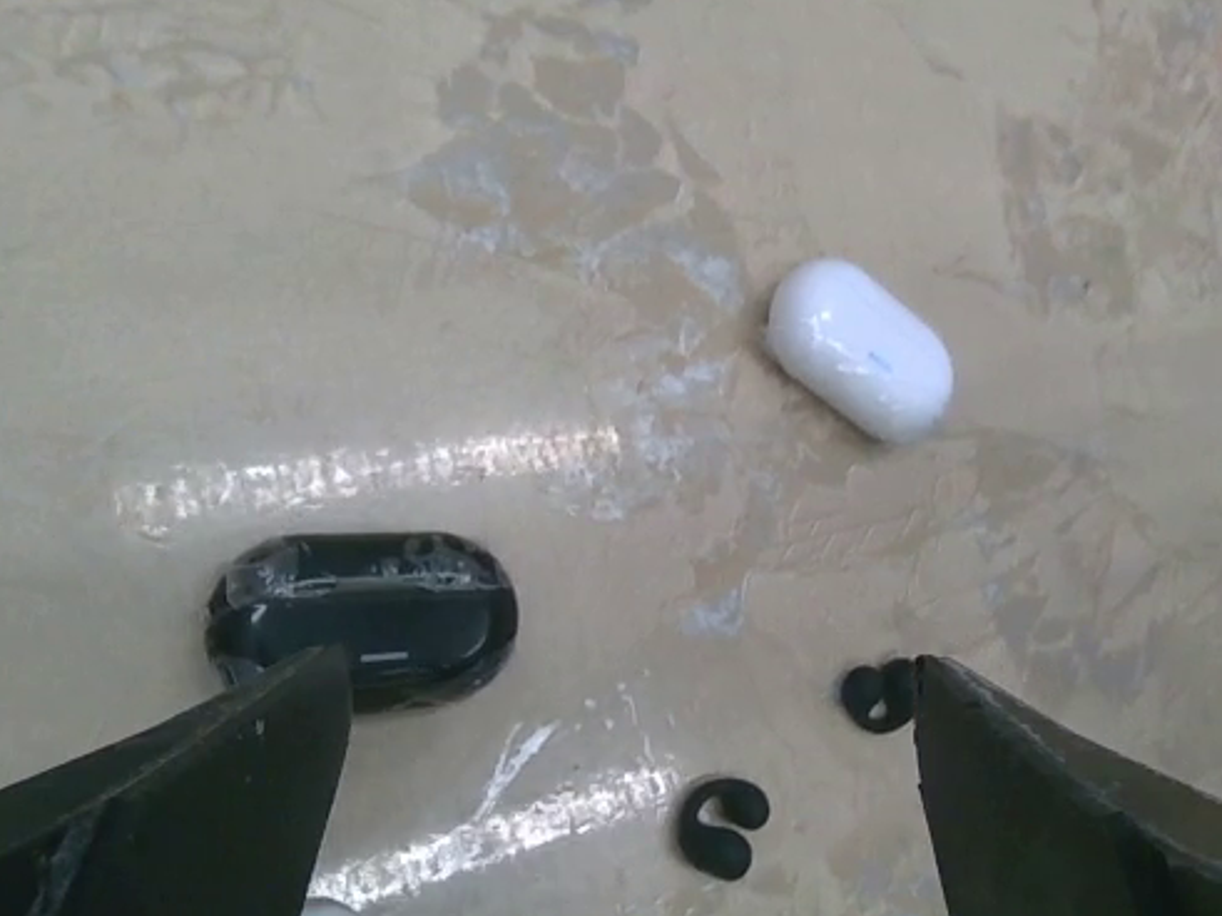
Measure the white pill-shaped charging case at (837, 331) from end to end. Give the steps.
Real size ≈ 6.4 cm
Edge pixels: (779, 285), (941, 413)
Size in pixels = √((941 − 779)² + (413 − 285)²) = 206 px
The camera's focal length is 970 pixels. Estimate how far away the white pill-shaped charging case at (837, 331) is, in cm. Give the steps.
Depth = focal length × real size ÷ size in pixels = 970 × 6.4 ÷ 206 = 30.1 cm
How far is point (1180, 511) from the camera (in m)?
0.392
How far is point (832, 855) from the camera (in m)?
0.285
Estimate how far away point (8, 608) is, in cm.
19.3
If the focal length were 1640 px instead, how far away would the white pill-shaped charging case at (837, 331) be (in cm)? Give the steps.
Depth = focal length × real size ÷ size in pixels = 1640 × 6.4 ÷ 206 = 51.0 cm
